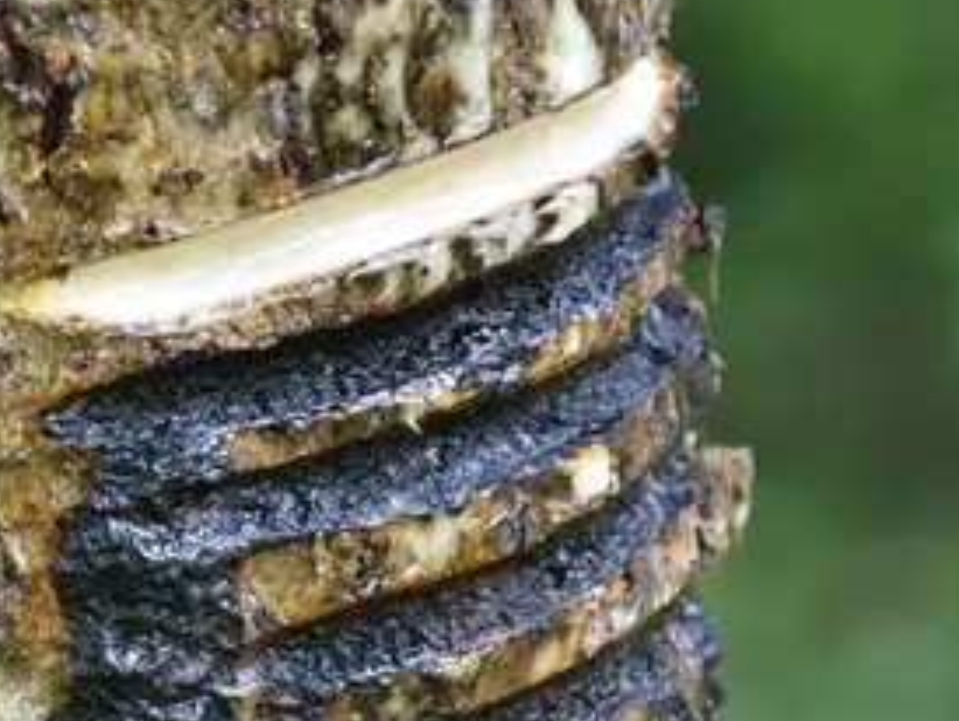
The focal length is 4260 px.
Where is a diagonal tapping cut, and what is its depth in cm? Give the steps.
Position in the image: (369, 215)
Edge pixels: (33, 320), (677, 110)
Apparent span = sqrt((677 - 33)^2 + (320 - 110)^2) = 677 px
Physical span: about 6.3 cm
Depth = focal length * physical span / apparent span = 4260 * 6.3 / 677 = 39.6 cm
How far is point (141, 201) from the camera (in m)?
0.39
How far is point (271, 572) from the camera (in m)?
0.39
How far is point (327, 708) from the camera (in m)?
0.39
